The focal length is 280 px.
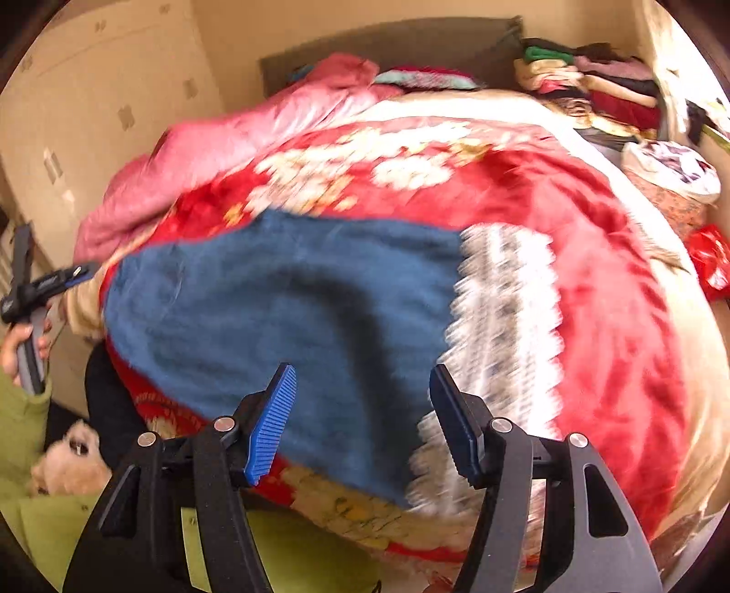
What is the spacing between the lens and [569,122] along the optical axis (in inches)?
36.57

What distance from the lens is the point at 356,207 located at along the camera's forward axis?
319 millimetres

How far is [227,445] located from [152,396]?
0.889ft

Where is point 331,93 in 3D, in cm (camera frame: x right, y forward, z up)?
(-13.9, 100.3, 92.6)

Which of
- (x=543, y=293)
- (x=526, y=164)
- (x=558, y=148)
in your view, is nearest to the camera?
(x=543, y=293)

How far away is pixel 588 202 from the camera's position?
0.228 m

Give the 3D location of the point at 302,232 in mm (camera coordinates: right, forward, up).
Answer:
(-61, 276, 68)

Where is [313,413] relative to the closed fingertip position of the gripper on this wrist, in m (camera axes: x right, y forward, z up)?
(-0.032, 0.036, -0.035)

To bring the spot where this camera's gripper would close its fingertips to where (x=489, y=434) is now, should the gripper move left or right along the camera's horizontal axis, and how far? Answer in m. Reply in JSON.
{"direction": "right", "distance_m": 0.036}

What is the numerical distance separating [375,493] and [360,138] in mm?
620

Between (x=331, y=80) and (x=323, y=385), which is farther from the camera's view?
(x=331, y=80)

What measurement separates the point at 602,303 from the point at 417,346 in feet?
0.502

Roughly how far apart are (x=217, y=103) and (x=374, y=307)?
333.6 cm

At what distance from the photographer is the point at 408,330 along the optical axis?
0.563ft

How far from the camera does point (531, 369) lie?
129 millimetres

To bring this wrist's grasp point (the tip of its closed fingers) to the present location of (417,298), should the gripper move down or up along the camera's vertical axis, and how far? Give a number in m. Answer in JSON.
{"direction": "up", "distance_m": 0.037}

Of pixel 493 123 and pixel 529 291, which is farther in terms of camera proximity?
pixel 493 123

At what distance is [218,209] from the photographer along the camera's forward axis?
0.440m

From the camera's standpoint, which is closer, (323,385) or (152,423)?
(323,385)

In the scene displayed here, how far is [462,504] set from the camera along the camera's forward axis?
107 mm

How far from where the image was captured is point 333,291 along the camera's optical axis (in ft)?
0.687

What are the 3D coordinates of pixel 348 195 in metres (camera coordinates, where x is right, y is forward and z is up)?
(-0.018, 0.343, 0.134)

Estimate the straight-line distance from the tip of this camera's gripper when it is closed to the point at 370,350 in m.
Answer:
0.043

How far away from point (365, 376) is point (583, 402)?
0.459 feet

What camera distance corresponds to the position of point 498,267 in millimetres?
181

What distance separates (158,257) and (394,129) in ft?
1.822

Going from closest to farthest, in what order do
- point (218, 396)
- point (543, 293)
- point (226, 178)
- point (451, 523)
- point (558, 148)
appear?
point (451, 523)
point (543, 293)
point (218, 396)
point (558, 148)
point (226, 178)
